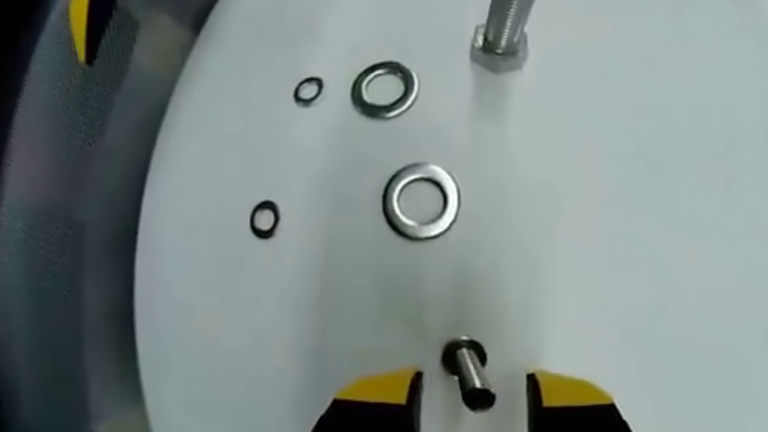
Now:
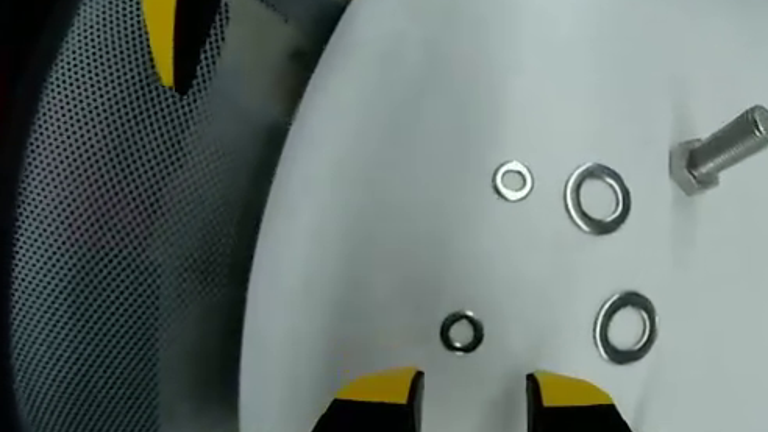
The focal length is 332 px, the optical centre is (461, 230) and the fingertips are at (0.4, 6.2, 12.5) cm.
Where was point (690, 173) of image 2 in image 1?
[489, 50]
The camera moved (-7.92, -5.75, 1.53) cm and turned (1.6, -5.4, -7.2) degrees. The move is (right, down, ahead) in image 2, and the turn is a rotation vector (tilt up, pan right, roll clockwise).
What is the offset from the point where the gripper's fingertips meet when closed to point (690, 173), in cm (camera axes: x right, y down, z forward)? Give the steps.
Match in image 1: (489, 50)
Lens distortion: too large to triangulate
Estimated depth ≈ 14.6 cm
Right of the camera ≈ 12.3 cm
Down from the camera ≈ -3.1 cm
From the fingertips = (right, down, depth) - fingertips = (12.3, -3.1, 14.6) - (0.4, 6.2, 12.5) = (11.9, -9.3, 2.1) cm
Between the fingers? no
